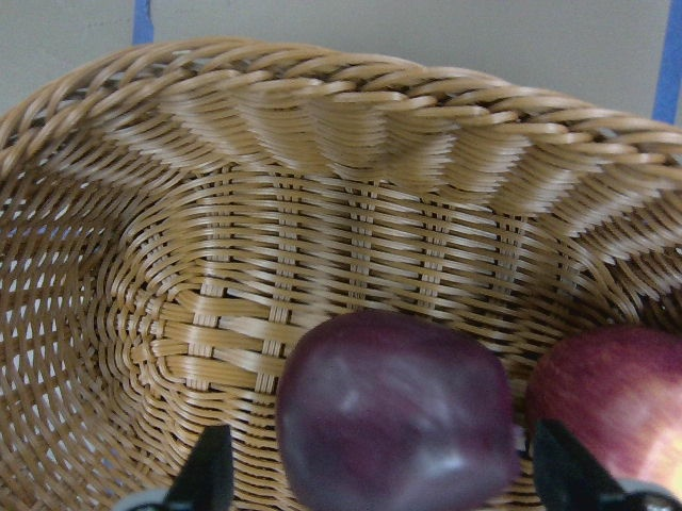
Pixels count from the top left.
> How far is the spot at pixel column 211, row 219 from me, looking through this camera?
22.5cm
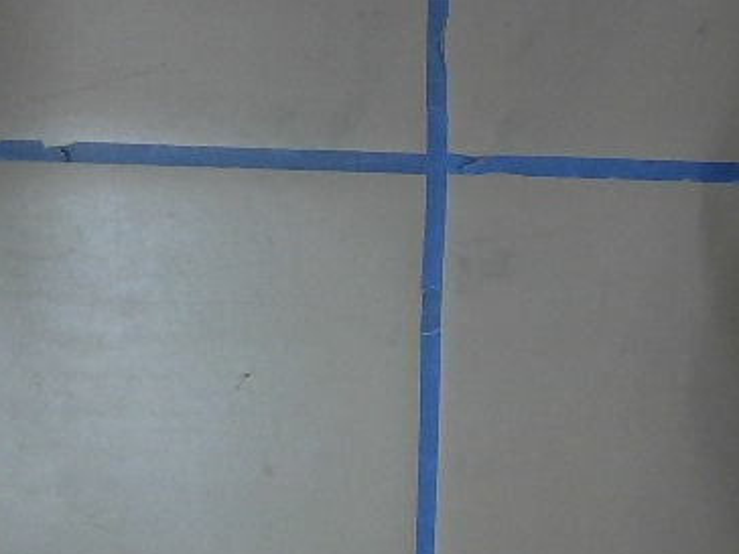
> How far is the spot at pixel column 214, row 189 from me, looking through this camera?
47.1cm
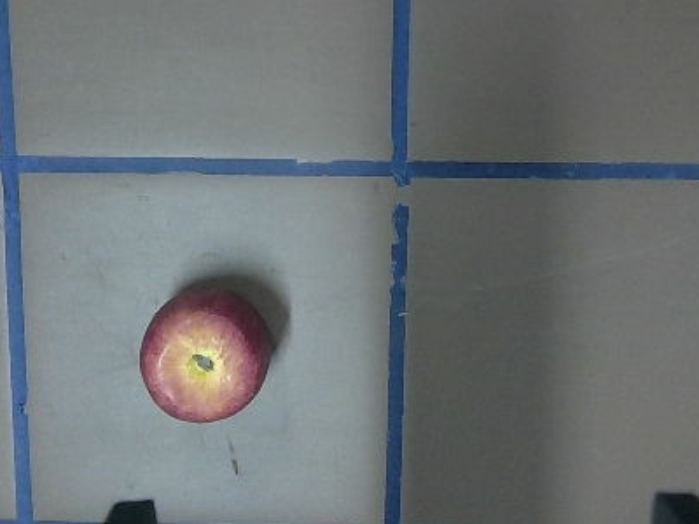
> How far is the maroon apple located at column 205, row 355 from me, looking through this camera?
45.5cm
